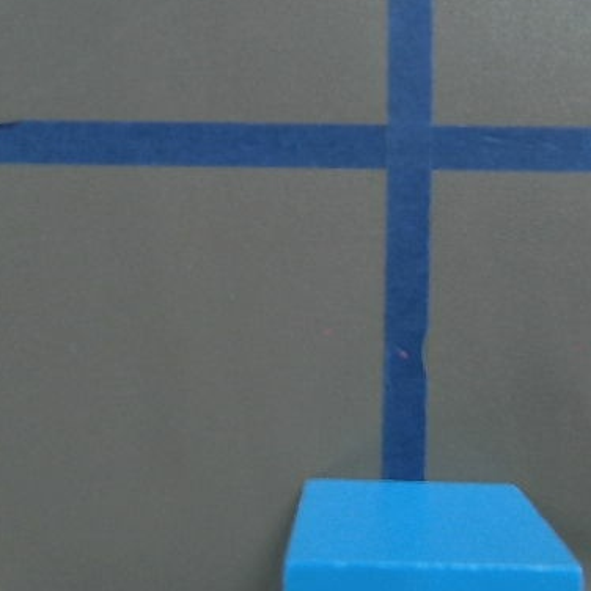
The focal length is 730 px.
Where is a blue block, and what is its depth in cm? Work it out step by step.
Pixel: (412, 574)
Edge pixels: (285, 573), (580, 573)
Span in pixels = 580 - 285 = 295 px
Actual span ≈ 4.8 cm
Distance = focal length · actual span / span in pixels = 730 · 4.8 / 295 = 11.9 cm
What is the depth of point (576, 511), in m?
0.17
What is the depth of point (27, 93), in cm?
16.9
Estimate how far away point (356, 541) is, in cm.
12.8
